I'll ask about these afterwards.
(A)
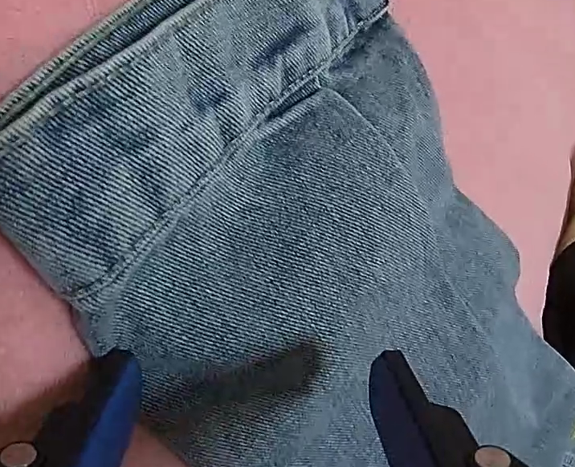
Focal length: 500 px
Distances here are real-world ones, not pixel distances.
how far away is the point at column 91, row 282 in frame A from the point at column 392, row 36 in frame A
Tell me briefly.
141 mm or so.
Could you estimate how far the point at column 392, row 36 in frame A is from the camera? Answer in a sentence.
It's 175 mm away.
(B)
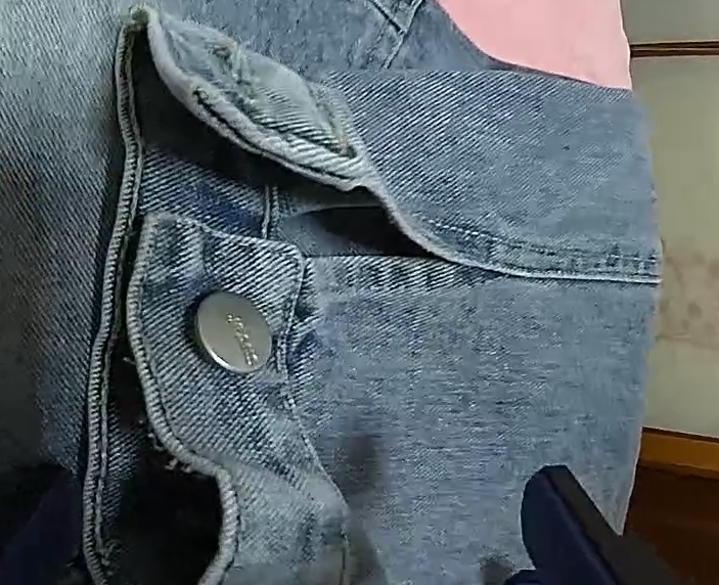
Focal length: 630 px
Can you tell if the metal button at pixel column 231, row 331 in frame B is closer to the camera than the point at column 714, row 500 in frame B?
yes
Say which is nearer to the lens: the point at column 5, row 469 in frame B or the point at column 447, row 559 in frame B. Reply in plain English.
The point at column 5, row 469 in frame B, I think.
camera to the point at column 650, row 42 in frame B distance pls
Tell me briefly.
About 1037 mm from the camera.
